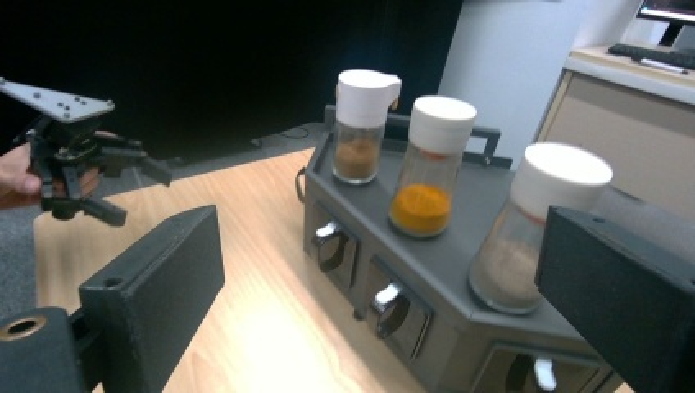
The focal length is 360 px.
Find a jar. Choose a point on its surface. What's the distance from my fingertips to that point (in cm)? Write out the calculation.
Where the fingertips would meet: at (375, 218), depth ≈ 11.2 cm
Jar: at (443, 118), depth ≈ 31.0 cm
Forward = object depth - fingertip depth = 31.0 - 11.2 = 19.8 cm
Right of the fingertips ≈ 7.5 cm
Down from the fingertips ≈ -7.5 cm
Straight-line distance = sqrt(forward^2 + right^2 + down^2) = sqrt(19.8^2 + 7.5^2 + (-7.5)^2) = 22.5 cm
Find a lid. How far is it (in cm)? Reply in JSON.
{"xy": [367, 92], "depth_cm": 37.5}
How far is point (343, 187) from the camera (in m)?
0.44
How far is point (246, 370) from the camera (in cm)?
37.8
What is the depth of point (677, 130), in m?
1.24
